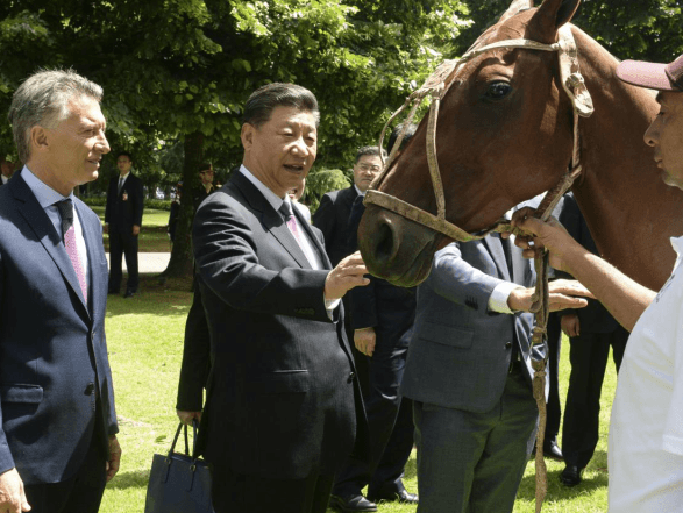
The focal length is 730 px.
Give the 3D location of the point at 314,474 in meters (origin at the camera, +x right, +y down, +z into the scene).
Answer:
(-0.10, 0.80, 2.67)

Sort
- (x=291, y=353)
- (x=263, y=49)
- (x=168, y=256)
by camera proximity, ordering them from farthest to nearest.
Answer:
(x=168, y=256) → (x=263, y=49) → (x=291, y=353)

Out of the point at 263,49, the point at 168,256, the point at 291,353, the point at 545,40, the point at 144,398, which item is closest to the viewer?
the point at 545,40

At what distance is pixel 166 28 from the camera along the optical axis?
38.7 ft

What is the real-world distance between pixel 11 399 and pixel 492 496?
6.68 ft

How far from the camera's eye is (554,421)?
612 centimetres

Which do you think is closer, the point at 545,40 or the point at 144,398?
the point at 545,40

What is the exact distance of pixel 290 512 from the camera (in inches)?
103

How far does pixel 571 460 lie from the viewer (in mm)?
5482

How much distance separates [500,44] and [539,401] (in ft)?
3.72

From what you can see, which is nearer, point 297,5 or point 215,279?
point 215,279

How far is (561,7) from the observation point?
212 centimetres

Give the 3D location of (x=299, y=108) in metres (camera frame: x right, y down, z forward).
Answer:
(-0.17, -0.58, 2.88)

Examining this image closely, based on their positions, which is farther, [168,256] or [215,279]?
[168,256]

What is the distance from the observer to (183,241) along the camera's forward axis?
1515 centimetres

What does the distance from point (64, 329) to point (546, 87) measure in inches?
68.6

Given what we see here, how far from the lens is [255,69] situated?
12.9 metres

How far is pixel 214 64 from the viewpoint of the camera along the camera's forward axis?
43.3 ft

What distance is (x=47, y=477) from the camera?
2.37 metres

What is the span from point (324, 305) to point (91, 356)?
2.89 feet

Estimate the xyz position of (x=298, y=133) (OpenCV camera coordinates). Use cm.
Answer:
(-17, -49, 288)

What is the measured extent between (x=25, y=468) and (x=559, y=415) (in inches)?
192

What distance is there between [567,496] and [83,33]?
11.5 m
